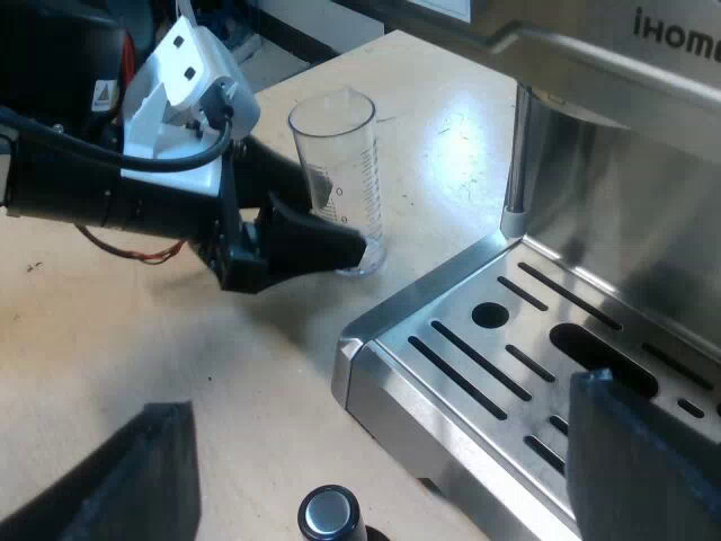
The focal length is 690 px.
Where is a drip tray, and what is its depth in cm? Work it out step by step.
Location: (459, 388)
Opposite edges: (441, 491), (625, 307)
Size in the image = √((625 − 441)² + (491 − 307)²) = 260 px
Physical size ≈ 13.0 cm
Distance from the camera = focal length × physical size ÷ size in the image = 690 × 13.0 ÷ 260 = 34.5 cm
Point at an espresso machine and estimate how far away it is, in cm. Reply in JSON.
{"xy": [539, 378], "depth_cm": 32.5}
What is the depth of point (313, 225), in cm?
38.5
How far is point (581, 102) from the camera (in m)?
0.165
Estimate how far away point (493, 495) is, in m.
0.293
